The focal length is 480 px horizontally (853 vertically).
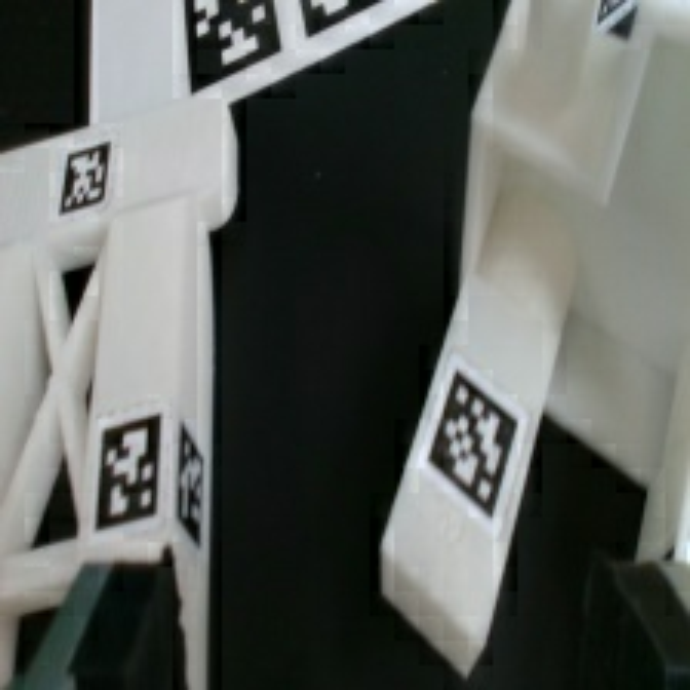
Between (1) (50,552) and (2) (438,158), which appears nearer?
(1) (50,552)

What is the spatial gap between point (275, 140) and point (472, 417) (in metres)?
0.13

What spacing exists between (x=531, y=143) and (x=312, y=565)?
0.339 feet

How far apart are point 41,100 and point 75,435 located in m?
0.14

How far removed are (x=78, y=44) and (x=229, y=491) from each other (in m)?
0.18

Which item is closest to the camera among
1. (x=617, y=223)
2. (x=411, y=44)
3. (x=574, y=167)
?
(x=574, y=167)

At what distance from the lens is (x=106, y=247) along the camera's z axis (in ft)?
0.60

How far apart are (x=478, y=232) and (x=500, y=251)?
1.2cm

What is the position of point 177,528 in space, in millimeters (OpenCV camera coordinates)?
(-53, 33, 150)

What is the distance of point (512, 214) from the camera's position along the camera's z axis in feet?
0.54

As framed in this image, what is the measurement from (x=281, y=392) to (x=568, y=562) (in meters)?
0.11

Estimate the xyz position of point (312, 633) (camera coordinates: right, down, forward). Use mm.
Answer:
(-12, 55, 162)

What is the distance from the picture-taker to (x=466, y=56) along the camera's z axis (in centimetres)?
22.9

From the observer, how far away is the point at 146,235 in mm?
181

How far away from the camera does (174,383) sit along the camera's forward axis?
161mm

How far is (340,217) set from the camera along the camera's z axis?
0.690 ft

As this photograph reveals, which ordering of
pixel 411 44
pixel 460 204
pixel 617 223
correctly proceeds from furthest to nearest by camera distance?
1. pixel 411 44
2. pixel 460 204
3. pixel 617 223

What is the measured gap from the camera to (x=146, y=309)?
171 mm

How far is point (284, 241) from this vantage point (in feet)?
0.69

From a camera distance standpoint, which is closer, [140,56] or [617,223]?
[617,223]

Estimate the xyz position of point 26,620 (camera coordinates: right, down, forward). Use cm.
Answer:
(-11.7, 5.7, 17.5)

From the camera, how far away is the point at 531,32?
12.1 cm

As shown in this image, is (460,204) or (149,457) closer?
(149,457)
